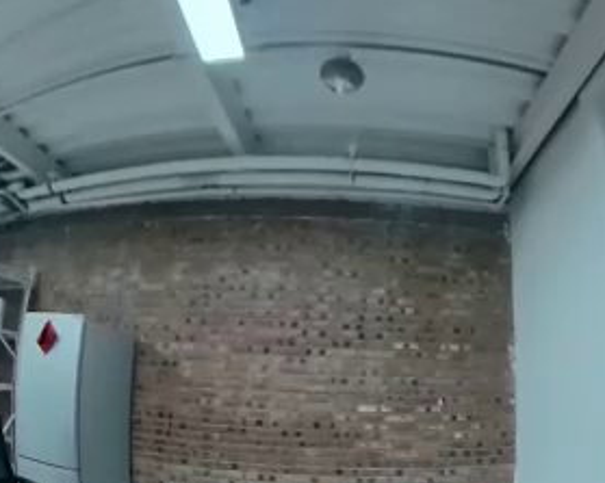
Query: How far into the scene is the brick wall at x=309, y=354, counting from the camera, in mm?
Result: 1965 mm
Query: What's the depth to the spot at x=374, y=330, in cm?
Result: 194.7 cm
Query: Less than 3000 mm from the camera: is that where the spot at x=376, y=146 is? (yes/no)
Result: Yes
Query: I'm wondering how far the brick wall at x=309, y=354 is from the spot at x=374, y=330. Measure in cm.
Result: 43.1 cm
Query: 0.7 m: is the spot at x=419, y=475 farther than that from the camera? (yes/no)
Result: Yes
